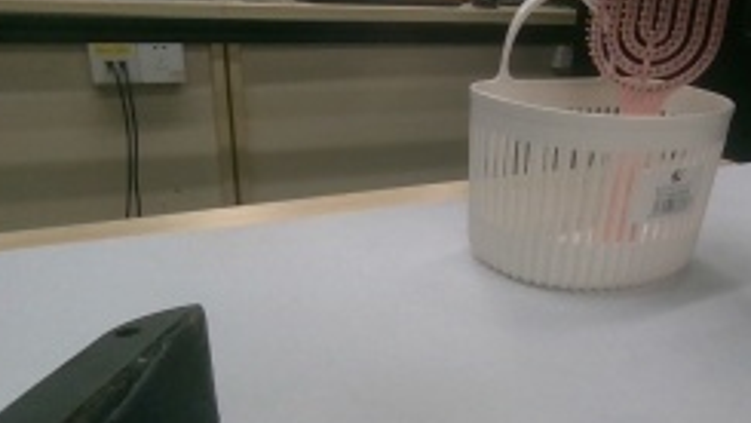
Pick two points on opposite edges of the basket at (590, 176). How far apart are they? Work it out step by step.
True size ≈ 13.9 cm
Opposite edges: (472, 113), (711, 179)
Apparent size = sqrt((711 - 472)^2 + (179 - 113)^2) = 248 px
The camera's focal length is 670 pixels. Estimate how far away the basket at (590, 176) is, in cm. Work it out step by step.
Depth = focal length * true size / apparent size = 670 * 13.9 / 248 = 37.6 cm
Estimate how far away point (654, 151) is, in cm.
33.9
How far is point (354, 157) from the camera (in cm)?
161.6
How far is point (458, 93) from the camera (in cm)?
166.5
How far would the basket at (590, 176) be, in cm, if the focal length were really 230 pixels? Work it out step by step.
Depth = focal length * true size / apparent size = 230 * 13.9 / 248 = 12.9 cm
